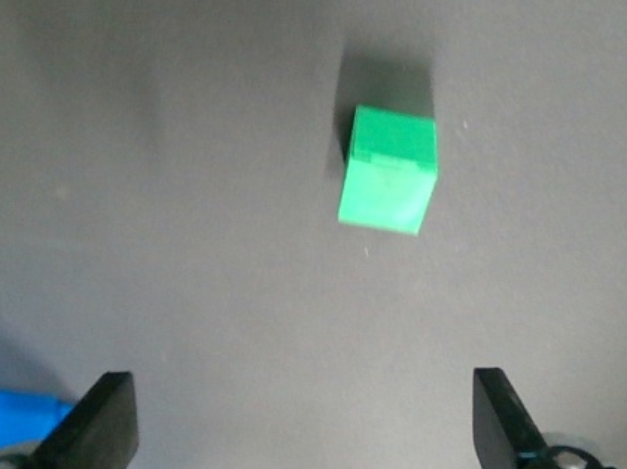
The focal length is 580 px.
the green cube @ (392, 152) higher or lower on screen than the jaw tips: Higher.
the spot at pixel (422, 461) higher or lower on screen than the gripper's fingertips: Lower.
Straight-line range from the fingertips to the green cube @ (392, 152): 4 inches.
